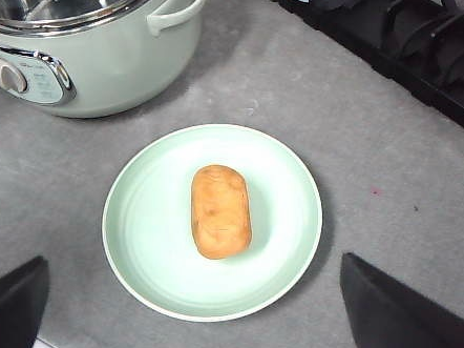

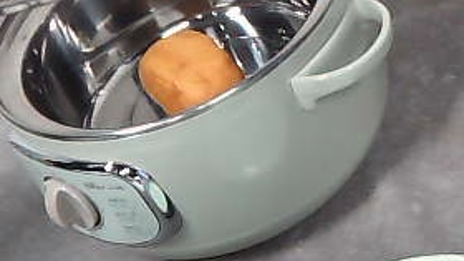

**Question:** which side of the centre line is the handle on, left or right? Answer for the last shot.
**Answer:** Right

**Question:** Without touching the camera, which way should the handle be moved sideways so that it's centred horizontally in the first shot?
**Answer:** Right

